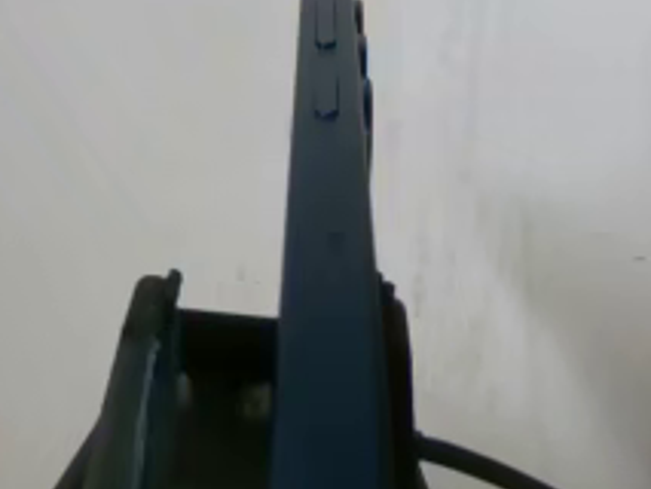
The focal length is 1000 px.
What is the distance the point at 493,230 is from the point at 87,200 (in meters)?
0.186

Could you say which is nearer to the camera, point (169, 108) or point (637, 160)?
point (169, 108)

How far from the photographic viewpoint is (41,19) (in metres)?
0.375

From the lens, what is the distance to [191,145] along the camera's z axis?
1.361 feet

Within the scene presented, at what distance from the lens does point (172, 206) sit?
429mm

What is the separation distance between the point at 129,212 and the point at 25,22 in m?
0.093

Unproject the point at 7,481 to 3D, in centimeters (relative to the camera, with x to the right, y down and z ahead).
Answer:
(-15.6, 11.6, 49.8)

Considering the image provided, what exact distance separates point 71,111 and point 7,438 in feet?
0.580

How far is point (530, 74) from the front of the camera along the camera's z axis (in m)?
0.425

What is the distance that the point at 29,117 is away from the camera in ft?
1.295

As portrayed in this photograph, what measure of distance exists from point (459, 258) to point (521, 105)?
8.2cm

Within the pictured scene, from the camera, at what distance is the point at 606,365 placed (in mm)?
530

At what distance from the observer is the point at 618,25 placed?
420mm

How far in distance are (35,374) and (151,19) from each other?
181mm

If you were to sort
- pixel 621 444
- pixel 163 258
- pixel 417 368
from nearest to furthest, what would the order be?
pixel 163 258 → pixel 417 368 → pixel 621 444

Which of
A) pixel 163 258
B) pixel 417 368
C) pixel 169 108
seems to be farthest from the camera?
pixel 417 368

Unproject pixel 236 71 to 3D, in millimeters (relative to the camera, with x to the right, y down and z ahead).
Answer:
(-36, -70, 401)

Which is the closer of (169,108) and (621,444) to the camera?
(169,108)

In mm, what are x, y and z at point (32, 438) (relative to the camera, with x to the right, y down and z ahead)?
(-141, 93, 486)

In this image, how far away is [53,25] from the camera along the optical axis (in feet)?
1.234

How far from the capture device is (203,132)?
0.413 meters

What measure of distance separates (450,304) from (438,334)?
1.9 centimetres
